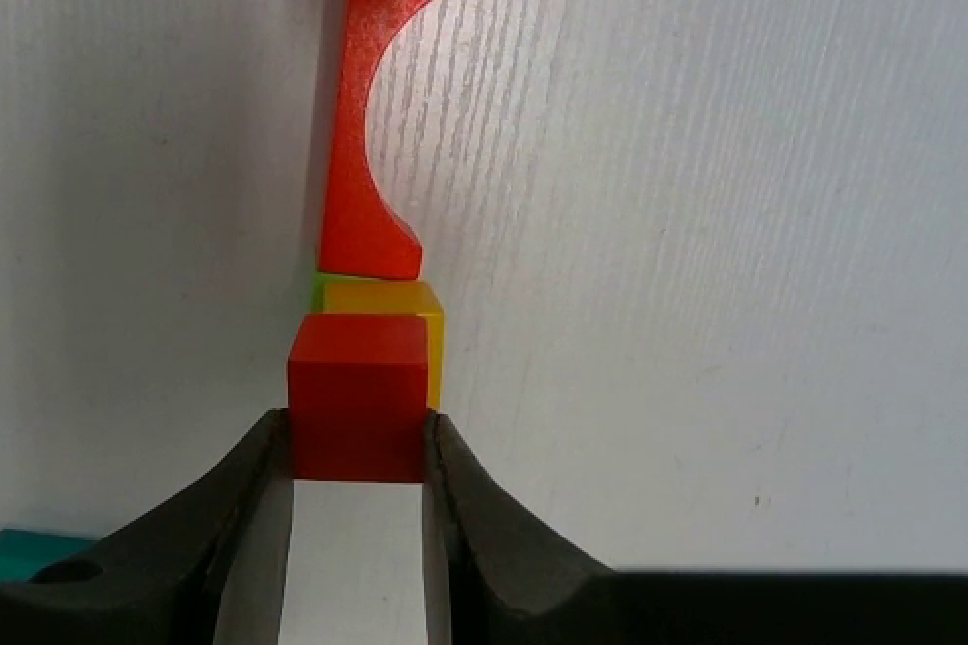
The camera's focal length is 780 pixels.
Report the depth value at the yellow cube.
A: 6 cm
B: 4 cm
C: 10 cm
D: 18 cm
D
